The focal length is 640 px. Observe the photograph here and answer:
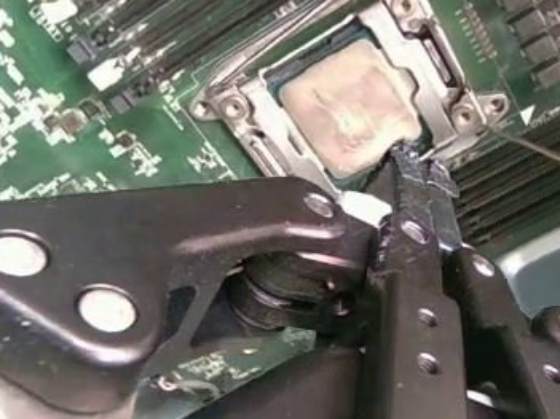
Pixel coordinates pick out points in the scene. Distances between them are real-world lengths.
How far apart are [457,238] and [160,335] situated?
0.076 m

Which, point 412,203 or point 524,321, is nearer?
point 524,321

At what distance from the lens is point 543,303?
0.764 ft

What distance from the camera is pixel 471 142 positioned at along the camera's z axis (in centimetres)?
23.6

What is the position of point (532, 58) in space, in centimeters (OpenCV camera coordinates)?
(8.8, -5.3, 21.4)

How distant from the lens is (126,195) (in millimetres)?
92

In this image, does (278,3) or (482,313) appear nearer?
(482,313)

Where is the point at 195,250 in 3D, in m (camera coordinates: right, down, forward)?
(-0.011, 0.006, 0.089)

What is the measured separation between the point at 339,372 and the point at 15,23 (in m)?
0.197

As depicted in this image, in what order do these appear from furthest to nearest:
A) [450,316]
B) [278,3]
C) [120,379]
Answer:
[278,3] > [450,316] > [120,379]

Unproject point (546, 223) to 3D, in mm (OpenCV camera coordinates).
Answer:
(111, 6, 253)

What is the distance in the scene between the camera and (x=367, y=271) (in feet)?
0.354

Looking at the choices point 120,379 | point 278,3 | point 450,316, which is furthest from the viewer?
point 278,3

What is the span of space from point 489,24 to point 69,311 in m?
0.190

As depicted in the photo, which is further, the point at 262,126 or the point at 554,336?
the point at 262,126

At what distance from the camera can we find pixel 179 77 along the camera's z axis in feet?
0.771

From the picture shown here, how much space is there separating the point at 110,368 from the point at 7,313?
0.012 metres

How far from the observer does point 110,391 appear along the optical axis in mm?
70

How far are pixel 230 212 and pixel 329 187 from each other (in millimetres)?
147

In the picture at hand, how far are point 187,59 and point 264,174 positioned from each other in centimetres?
5.0

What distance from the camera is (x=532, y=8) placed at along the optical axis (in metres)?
0.209

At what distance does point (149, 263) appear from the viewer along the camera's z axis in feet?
0.268

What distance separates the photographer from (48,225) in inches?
3.15
